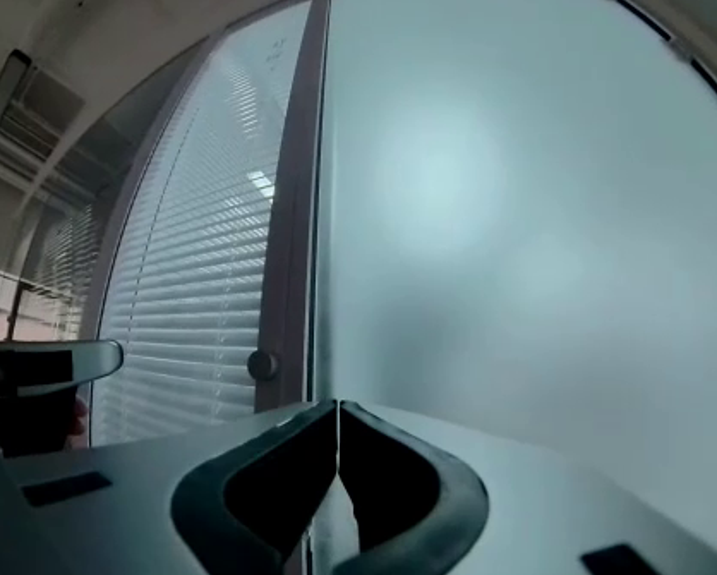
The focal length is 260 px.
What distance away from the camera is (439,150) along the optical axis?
290mm

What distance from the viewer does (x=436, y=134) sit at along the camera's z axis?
298mm

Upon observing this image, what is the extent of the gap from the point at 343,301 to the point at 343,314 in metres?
0.01

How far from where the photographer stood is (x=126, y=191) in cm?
44.5

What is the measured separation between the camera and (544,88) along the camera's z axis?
0.921 feet

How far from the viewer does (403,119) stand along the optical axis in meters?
0.32

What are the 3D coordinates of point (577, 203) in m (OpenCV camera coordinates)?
(0.243, -0.089, 0.232)

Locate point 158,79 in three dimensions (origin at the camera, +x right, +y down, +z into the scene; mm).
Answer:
(-821, -857, 706)

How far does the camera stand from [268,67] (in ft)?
1.44

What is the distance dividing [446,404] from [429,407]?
16 millimetres

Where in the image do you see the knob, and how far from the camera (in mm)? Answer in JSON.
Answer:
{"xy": [263, 366], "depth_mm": 241}

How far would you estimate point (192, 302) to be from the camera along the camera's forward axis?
31.1 cm

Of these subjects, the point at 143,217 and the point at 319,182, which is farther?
the point at 143,217

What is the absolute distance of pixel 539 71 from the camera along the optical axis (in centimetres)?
29.1

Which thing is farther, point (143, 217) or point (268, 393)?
point (143, 217)

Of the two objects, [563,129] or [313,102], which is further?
[313,102]

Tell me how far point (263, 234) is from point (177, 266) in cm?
16.7

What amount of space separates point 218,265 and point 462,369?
1.024 feet
